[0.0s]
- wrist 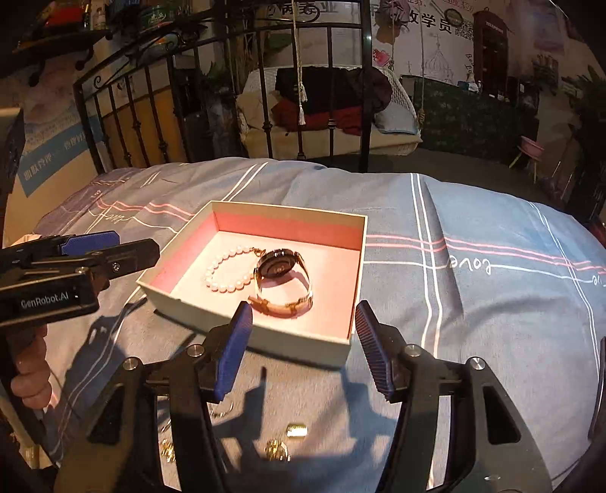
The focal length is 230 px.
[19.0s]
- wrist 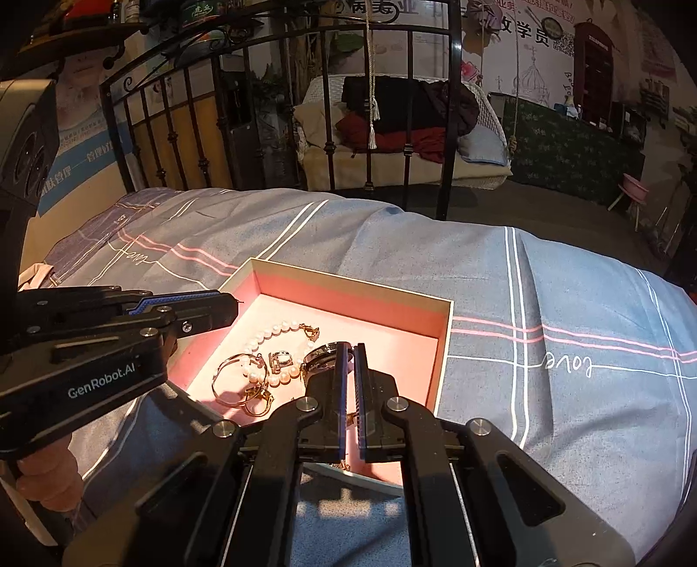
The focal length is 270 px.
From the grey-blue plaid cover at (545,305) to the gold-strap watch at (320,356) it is 25 cm.
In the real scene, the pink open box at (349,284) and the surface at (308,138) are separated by 129 cm, point to point.
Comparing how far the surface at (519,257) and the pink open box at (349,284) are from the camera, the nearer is the pink open box at (349,284).
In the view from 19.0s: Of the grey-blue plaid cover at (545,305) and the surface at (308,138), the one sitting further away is the surface at (308,138).
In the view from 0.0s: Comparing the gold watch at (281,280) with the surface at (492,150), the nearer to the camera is the gold watch at (281,280).
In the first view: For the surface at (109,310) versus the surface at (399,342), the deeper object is the surface at (109,310).
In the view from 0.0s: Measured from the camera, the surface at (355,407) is 13 cm away.
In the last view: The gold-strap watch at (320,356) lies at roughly 19 cm from the camera.
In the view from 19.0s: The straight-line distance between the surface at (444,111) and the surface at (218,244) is 133 cm.
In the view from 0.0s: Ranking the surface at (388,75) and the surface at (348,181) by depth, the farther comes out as the surface at (388,75).
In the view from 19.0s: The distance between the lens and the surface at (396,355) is 23 cm.
